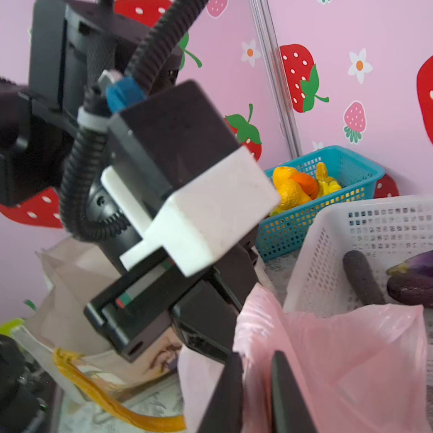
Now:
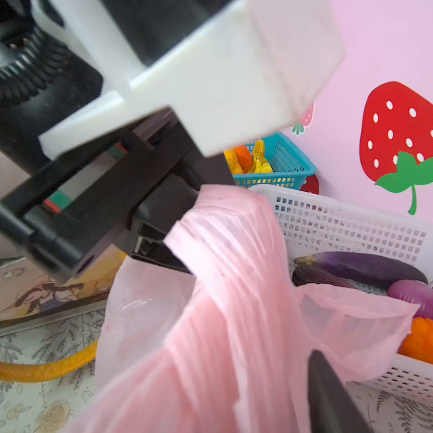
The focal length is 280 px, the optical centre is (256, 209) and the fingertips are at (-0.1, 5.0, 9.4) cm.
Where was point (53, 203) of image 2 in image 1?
[121, 301]
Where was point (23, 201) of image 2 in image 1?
[103, 300]
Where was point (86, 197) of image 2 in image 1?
[141, 297]
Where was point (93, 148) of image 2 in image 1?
[148, 263]
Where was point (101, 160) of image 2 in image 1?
[156, 270]
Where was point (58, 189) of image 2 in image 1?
[125, 291]
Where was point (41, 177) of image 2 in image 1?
[117, 283]
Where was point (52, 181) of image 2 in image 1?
[123, 285]
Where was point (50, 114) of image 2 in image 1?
[134, 239]
